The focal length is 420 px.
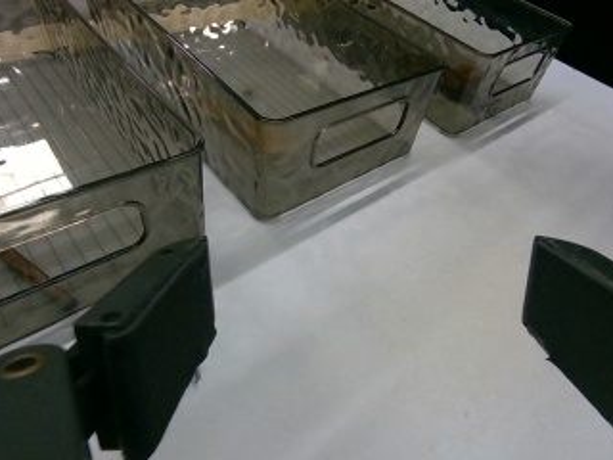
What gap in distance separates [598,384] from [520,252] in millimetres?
223

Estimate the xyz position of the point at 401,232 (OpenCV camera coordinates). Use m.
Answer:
(0.064, 0.002, 0.275)

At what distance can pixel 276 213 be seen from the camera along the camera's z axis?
10.58 inches

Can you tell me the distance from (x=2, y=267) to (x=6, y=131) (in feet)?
0.393

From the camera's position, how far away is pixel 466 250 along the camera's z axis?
27.1cm

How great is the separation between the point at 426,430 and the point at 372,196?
0.158 m

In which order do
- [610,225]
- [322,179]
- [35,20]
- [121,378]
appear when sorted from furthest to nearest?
[35,20] > [610,225] > [322,179] > [121,378]

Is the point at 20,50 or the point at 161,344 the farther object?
the point at 20,50

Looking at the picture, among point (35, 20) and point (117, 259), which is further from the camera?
point (35, 20)

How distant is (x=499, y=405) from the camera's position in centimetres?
20.3

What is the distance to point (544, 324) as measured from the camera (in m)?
0.086

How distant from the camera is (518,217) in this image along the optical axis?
29.9 cm

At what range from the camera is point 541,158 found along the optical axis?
1.160ft

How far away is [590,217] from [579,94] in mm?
218

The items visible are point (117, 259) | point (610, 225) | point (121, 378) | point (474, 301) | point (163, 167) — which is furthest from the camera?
point (610, 225)

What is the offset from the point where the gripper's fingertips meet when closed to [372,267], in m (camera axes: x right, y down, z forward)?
(0.023, 0.015, 0.141)

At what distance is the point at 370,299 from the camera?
9.35 inches

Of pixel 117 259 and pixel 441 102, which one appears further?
pixel 441 102

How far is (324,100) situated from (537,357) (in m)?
0.261

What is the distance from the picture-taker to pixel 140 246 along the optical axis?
0.207m

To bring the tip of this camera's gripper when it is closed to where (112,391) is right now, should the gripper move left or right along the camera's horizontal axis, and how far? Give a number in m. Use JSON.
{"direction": "left", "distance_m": 0.048}

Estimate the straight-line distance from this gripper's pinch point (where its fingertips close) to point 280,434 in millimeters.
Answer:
114

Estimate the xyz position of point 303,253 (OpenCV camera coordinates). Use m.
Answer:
(-0.001, 0.015, 0.255)

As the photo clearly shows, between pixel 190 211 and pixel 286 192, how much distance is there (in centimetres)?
6.5

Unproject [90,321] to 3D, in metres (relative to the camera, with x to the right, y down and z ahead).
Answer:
(-0.033, 0.014, 0.065)

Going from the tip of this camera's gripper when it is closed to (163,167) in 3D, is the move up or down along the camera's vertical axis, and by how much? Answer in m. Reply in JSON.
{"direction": "up", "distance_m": 0.034}

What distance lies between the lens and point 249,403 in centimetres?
19.4
